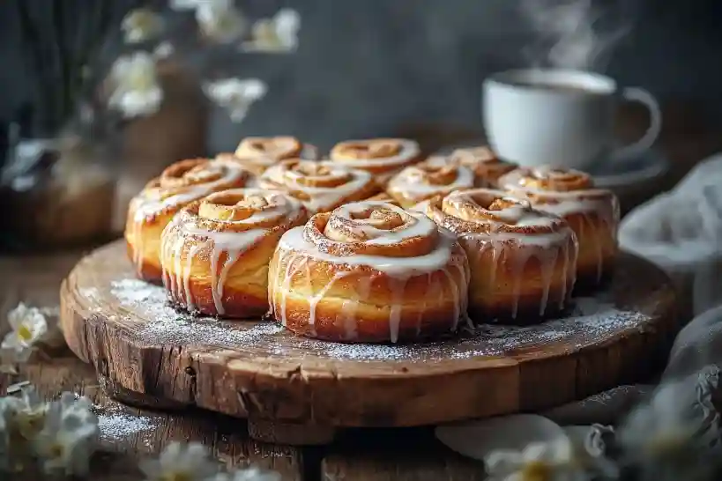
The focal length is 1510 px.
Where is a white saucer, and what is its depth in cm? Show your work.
Position in the image: (630, 171)
Endpoints: (594, 179), (668, 162)
Apparent size = sqrt((668 - 594)**2 + (179 - 162)**2) = 76 px
Real size ~ 5.1 cm
Depth = focal length * real size / apparent size = 1510 * 5.1 / 76 = 101.3 cm
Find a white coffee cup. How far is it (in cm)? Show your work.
Position in the image: (561, 117)
Endpoints: (483, 112), (661, 122)
Apparent size = sqrt((661 - 483)**2 + (122 - 112)**2) = 178 px
Real size ~ 12.1 cm
Depth = focal length * real size / apparent size = 1510 * 12.1 / 178 = 102.6 cm
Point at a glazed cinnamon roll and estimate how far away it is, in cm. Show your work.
Position in the image: (369, 276)
Endpoints: (269, 276), (468, 277)
Apparent size = sqrt((468 - 269)**2 + (277 - 276)**2) = 199 px
Real size ~ 9.5 cm
Depth = focal length * real size / apparent size = 1510 * 9.5 / 199 = 72.1 cm
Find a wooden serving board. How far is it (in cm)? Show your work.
Position in the image: (356, 373)
Endpoints: (70, 346), (665, 355)
Apparent size = sqrt((665 - 70)**2 + (355 - 346)**2) = 595 px
Real size ~ 28.1 cm
Depth = focal length * real size / apparent size = 1510 * 28.1 / 595 = 71.3 cm
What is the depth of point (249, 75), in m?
1.270
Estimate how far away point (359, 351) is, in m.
0.713
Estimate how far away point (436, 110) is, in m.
1.279
